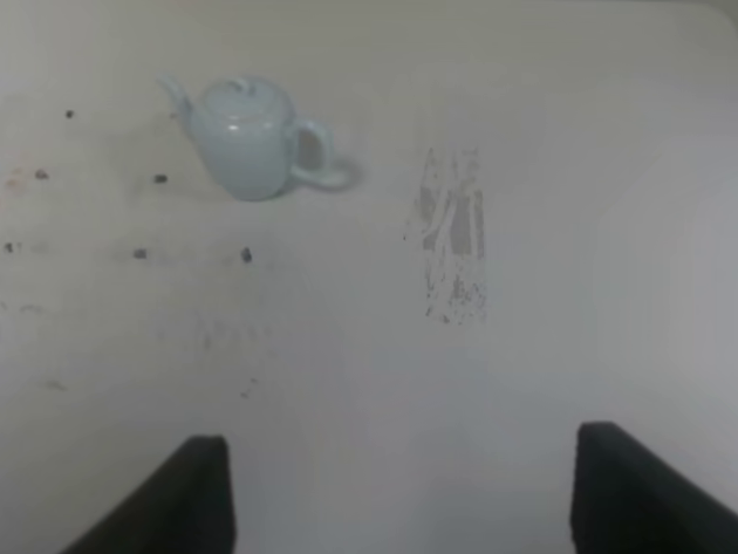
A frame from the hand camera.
### Q: distance between the point at (581, 65) and the point at (574, 161) (centimetres)? Leave out the unit.
11.9

### Q: distance between the point at (70, 125) and the point at (404, 382) (centimetres)? Leave out the unit.
32.4

### Q: distance between the point at (32, 350) and the point at (588, 348) (centimetres)? Leave out the unit.
32.9

### Give me the depth of the point at (404, 382). Answer in centimetres. Leave out the unit.
41.3

### Compare the point at (574, 161) with the point at (32, 350): which one is closer to the camera?
point at (32, 350)

### what is distance of the point at (501, 366) to the camera
Answer in centimetres. Leave out the unit.
42.2

### Checking: how far is the point at (581, 65) from my camera right now (centimetres)? Leave out the unit.
60.1

### Say whether the point at (70, 125) sits closer to the lens than the point at (588, 348) does.
nope

